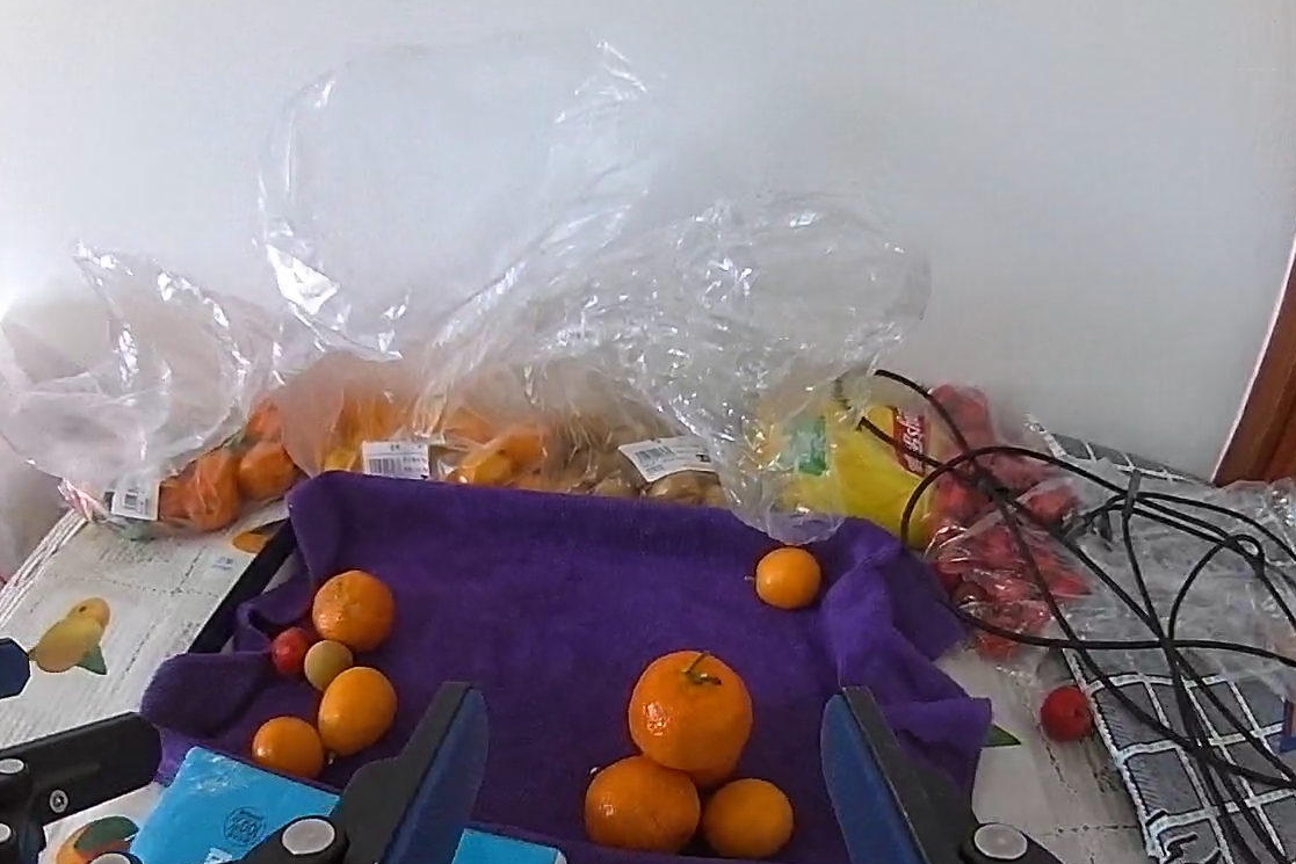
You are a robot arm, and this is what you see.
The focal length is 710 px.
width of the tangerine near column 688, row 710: 1.7 in.
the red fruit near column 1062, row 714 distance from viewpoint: 11.6 in.
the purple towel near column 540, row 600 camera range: 14.7 in.
